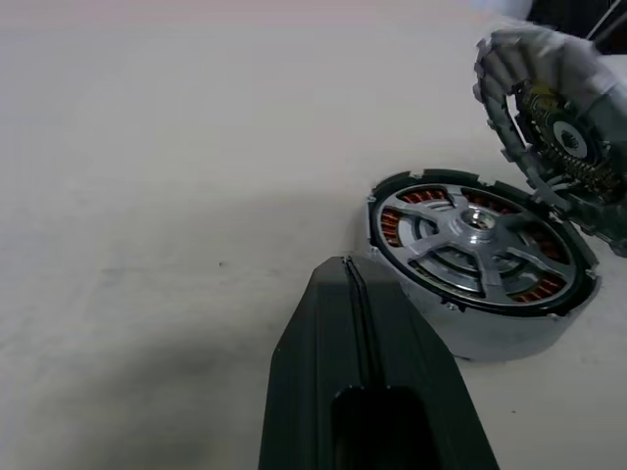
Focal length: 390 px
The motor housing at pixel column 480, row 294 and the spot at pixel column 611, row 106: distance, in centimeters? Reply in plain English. About 6.9cm, straight-line.
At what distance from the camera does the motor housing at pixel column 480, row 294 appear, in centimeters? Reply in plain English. About 13.4cm.
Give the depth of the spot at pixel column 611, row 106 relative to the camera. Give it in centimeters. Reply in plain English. About 10.5cm.
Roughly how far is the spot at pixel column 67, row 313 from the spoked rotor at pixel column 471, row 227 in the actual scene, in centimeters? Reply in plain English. Close to 16.3cm.
